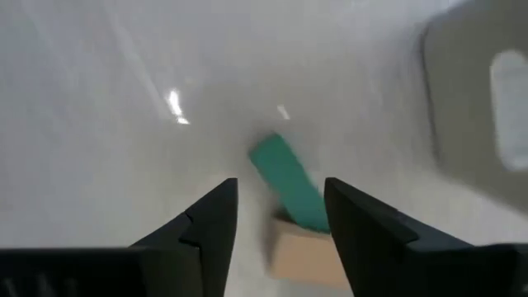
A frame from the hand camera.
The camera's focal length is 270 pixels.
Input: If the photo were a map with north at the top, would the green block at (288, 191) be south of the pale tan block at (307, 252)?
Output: No.
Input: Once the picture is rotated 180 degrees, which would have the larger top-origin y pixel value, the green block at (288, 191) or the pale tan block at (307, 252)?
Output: The green block.
